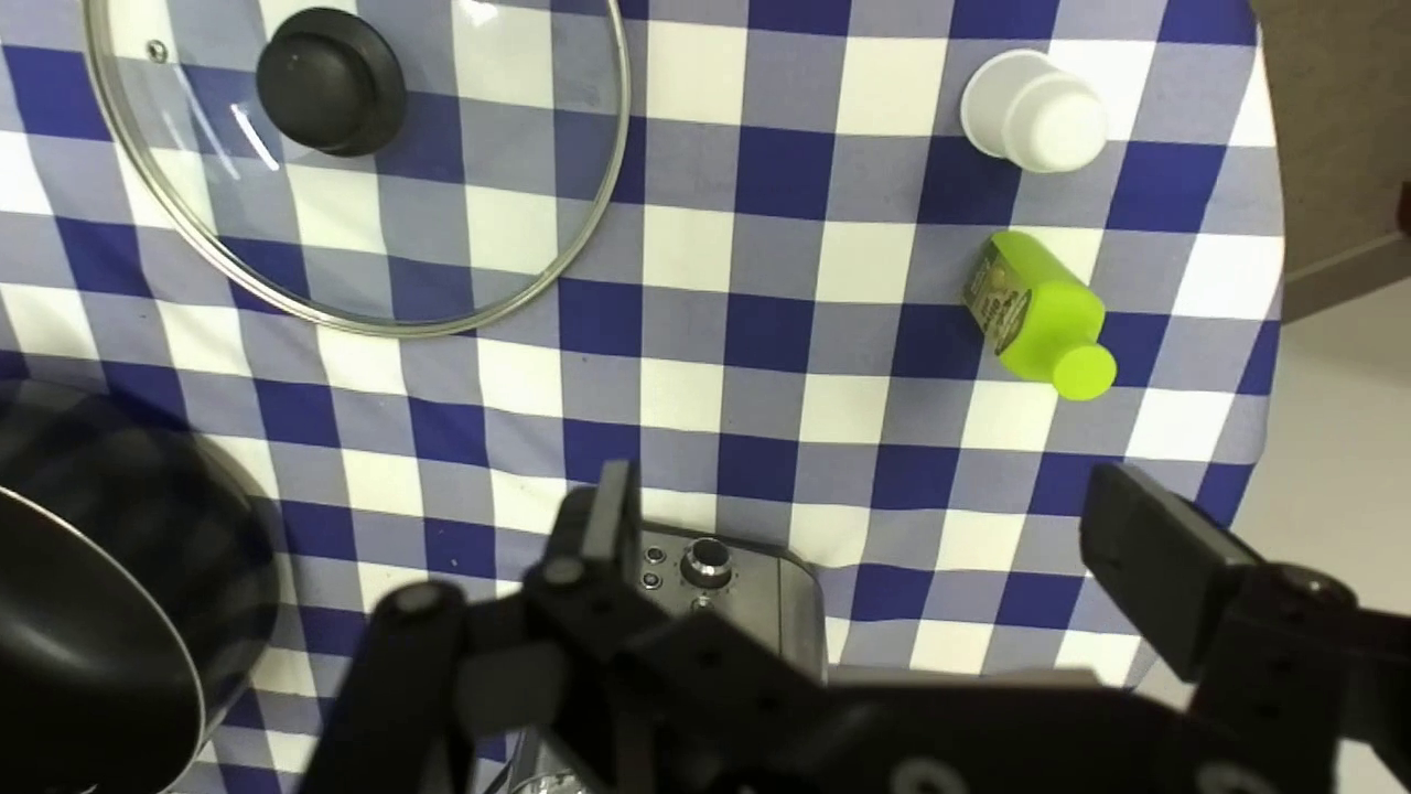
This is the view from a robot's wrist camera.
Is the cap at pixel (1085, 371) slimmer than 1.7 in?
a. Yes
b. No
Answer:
a
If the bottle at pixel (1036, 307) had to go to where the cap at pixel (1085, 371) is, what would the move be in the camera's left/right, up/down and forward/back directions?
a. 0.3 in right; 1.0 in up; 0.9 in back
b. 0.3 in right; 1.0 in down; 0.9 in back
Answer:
b
